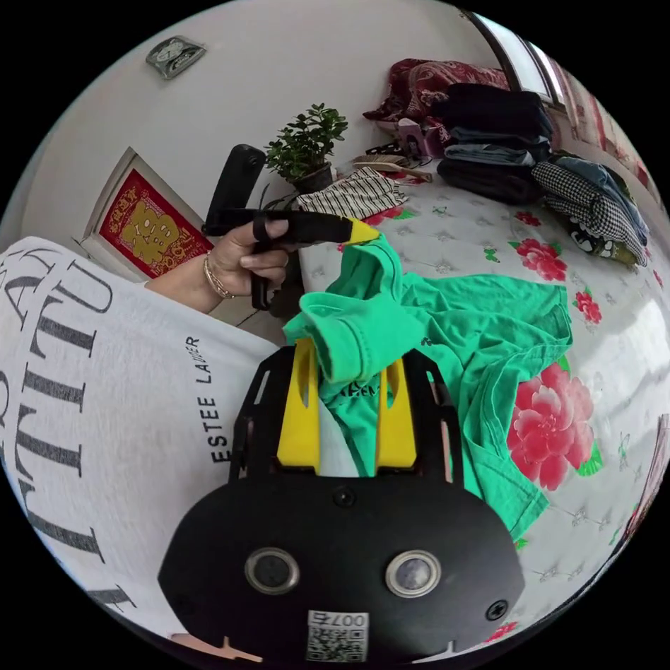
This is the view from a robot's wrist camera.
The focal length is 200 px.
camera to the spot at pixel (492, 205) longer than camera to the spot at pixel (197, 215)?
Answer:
No
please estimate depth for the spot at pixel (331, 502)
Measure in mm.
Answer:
41
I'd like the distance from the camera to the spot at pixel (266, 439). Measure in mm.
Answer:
63
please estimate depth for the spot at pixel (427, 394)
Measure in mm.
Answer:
77
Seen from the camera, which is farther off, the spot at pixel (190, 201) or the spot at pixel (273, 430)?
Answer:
spot at pixel (190, 201)
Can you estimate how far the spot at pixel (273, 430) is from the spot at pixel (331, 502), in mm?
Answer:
35
